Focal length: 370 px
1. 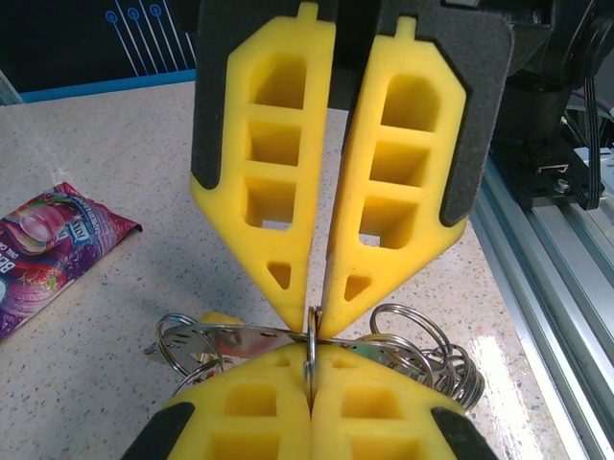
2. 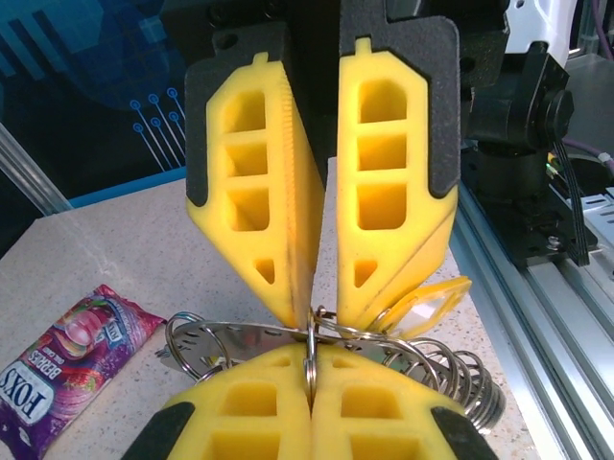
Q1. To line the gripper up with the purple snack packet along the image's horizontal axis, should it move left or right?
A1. Left

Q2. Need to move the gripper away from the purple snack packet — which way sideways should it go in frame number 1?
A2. Right

